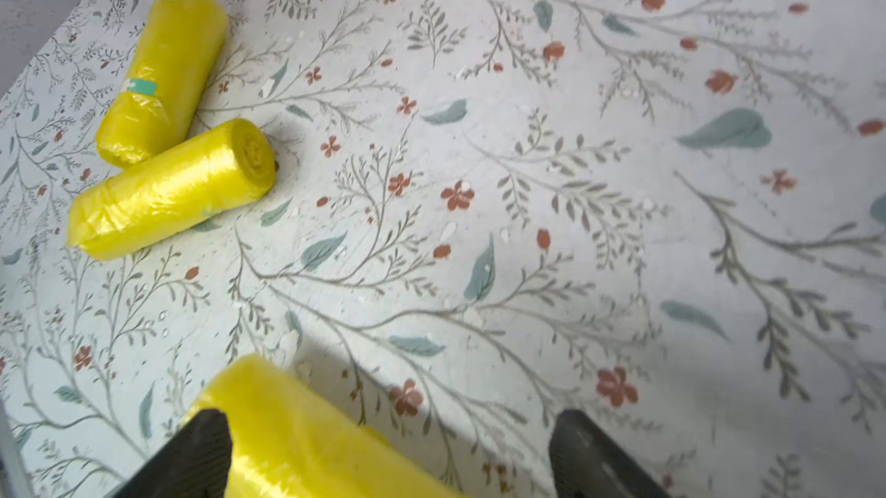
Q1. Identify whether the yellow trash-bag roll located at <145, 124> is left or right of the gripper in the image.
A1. left

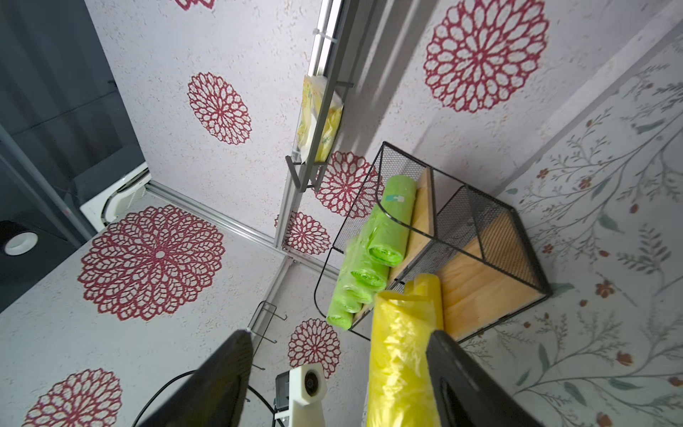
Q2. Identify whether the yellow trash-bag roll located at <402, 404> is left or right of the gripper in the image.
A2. right

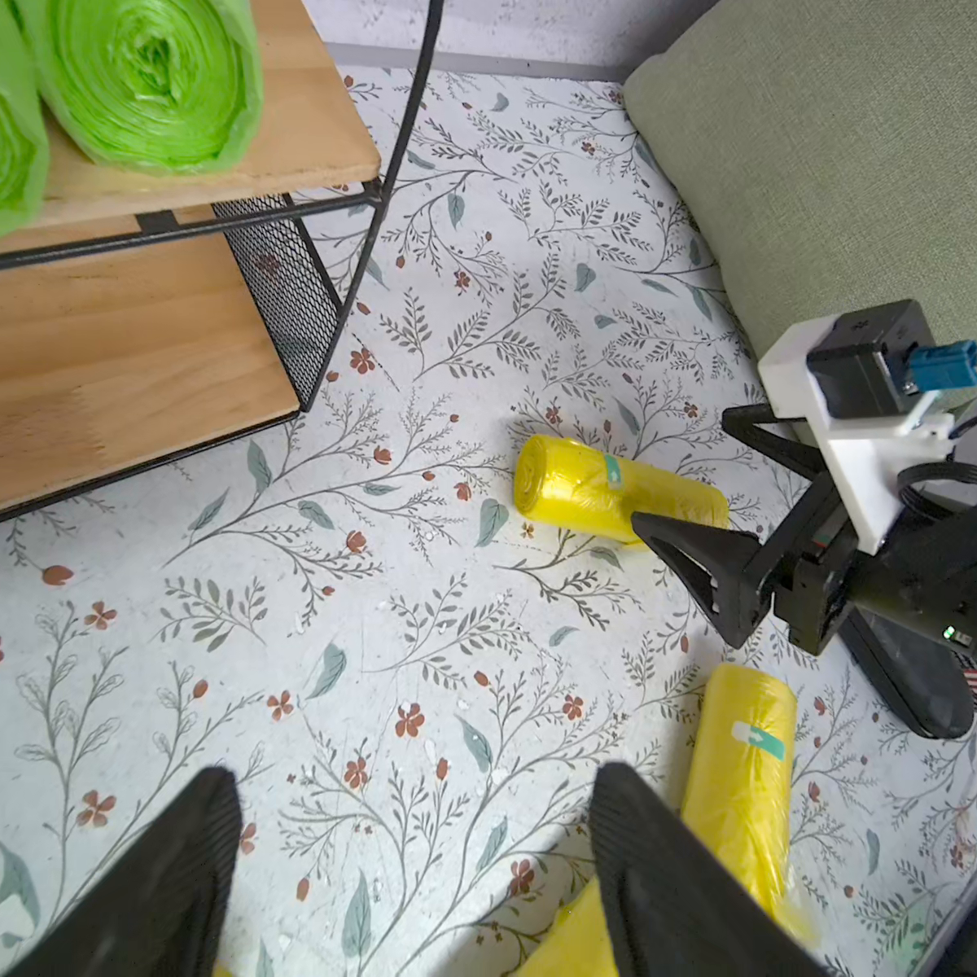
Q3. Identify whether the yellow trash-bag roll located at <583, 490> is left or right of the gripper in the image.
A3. right

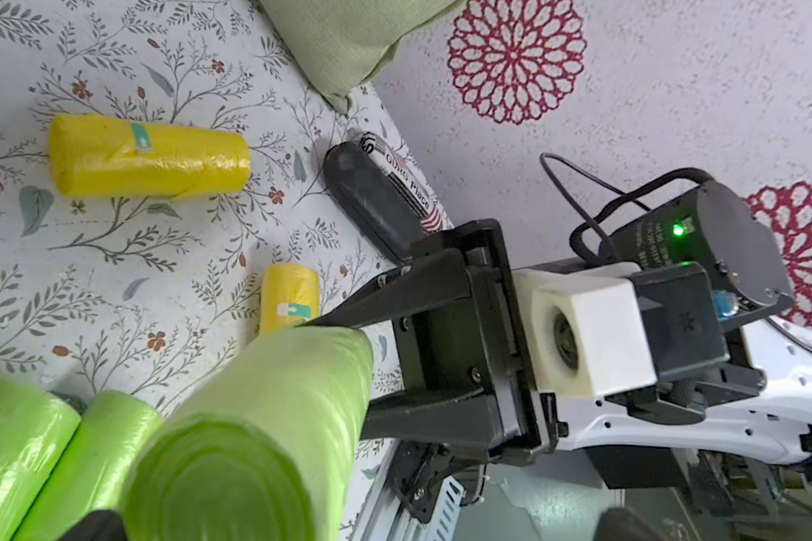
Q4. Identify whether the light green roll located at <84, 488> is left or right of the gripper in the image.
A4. left

